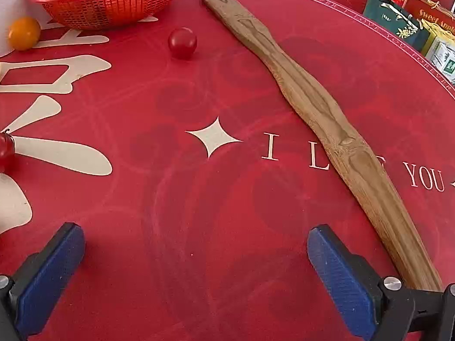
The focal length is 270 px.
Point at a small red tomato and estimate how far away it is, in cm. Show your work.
Location: (181, 40)
Edges: (168, 43), (197, 43)
Span in the image = 197 - 168 = 29 px
Real span ≈ 2.0 cm
Depth = focal length · real span / span in the image = 270 · 2.0 / 29 = 18.6 cm
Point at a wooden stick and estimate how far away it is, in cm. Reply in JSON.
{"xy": [349, 154], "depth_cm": 12.9}
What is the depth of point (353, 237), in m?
0.110
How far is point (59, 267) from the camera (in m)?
0.084
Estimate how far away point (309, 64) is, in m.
0.189
